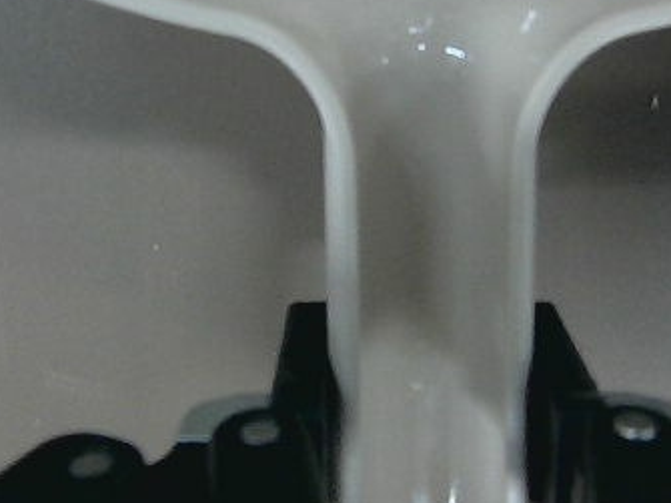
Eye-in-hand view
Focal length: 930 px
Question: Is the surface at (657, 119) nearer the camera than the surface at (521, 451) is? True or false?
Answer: false

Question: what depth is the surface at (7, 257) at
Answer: 21.8 centimeters

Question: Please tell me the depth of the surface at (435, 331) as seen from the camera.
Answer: 15.1 centimeters

